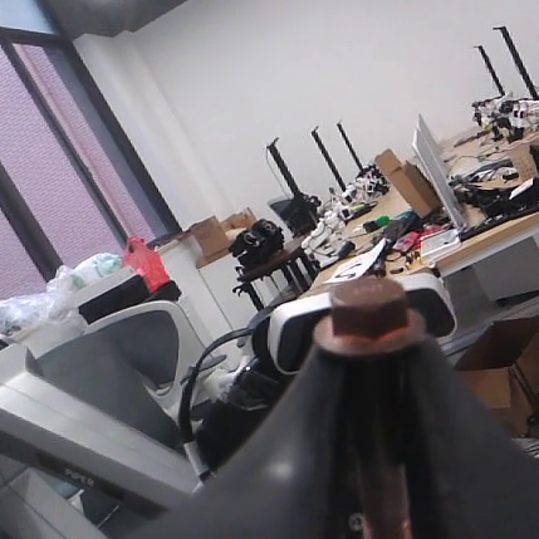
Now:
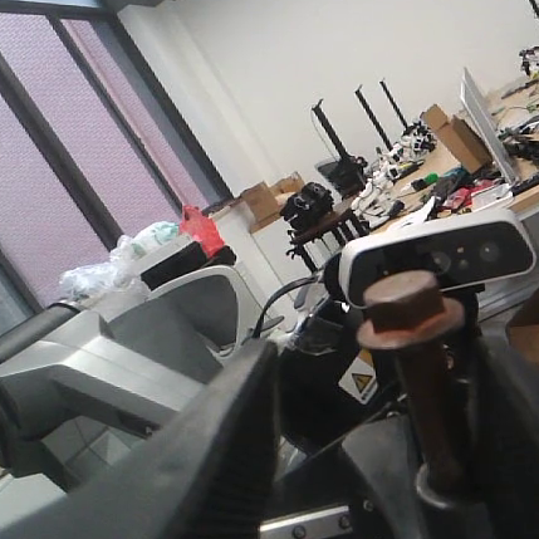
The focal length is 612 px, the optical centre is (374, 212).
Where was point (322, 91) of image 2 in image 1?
[277, 130]
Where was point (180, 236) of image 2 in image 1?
[122, 269]
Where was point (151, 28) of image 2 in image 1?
[107, 58]
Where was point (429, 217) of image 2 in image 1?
[377, 260]
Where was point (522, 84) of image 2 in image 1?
[473, 134]
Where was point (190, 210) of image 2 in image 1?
[135, 242]
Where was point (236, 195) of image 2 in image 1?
[185, 229]
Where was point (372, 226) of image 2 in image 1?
[322, 266]
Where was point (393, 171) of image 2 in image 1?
[345, 212]
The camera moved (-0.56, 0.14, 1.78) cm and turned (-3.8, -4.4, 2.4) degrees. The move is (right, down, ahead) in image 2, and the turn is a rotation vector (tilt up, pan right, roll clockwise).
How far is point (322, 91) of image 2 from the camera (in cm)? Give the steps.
Same point in image 1: (277, 130)
Lens distortion: small
Without the rotation = (277, 130) rotated by (3.8, 4.4, -2.4) degrees = (320, 92)
Disparity in x = 320 - 322 = -2 px, too small to triangulate
Depth by eye ≈ 511.0 cm
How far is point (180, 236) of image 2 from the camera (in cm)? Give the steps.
Same point in image 1: (122, 269)
Lens distortion: small
Without the rotation = (122, 269) rotated by (3.8, 4.4, -2.4) degrees = (178, 236)
Disparity in x = 178 - 180 = -2 px, too small to triangulate
Depth by eye ≈ 336.3 cm
